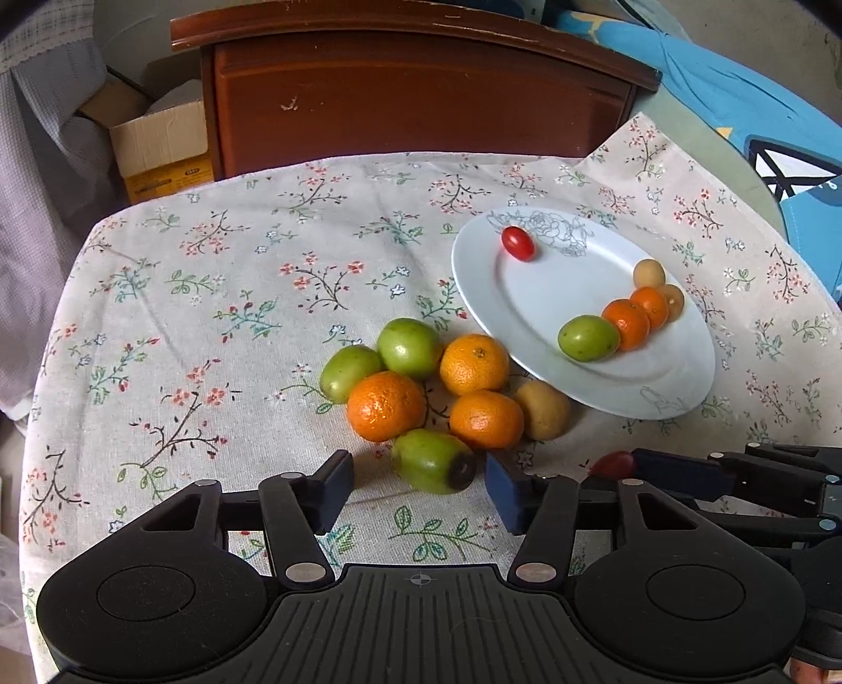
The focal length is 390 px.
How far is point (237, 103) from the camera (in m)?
0.247
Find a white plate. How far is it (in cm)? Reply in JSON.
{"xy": [583, 264], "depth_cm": 28.3}
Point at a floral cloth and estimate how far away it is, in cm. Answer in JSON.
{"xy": [203, 314], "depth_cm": 21.0}
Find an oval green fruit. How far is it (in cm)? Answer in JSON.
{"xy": [352, 364], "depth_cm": 17.9}
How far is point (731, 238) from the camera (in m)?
0.290
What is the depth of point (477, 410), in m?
0.164
